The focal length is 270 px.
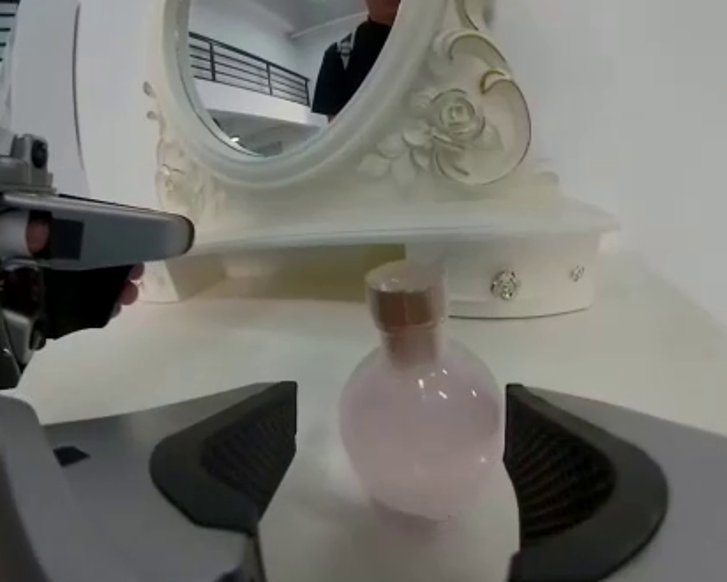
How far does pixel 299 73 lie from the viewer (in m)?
4.21

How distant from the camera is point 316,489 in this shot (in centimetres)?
13.2

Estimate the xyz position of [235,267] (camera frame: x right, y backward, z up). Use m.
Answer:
(-0.235, -0.470, 0.040)

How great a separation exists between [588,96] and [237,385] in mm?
469

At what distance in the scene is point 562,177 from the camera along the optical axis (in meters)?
0.24

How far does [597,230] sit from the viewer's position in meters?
0.16

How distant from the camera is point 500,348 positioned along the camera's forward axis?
0.637 feet

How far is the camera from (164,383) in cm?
23.4

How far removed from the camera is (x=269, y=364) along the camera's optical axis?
0.24 metres

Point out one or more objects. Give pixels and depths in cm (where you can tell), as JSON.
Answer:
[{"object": "round pale-pink bottle", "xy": [422, 413]}, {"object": "small drawer", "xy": [509, 277], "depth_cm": 19.8}]

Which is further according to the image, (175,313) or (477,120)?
(175,313)

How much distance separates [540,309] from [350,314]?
0.19m

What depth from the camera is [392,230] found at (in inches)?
8.52

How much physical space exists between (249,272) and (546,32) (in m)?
0.56

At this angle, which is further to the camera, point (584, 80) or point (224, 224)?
point (224, 224)

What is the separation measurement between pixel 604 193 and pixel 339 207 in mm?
346

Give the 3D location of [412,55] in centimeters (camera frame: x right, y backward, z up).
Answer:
(4.8, -22.5, 26.0)

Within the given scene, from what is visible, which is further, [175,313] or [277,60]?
[277,60]
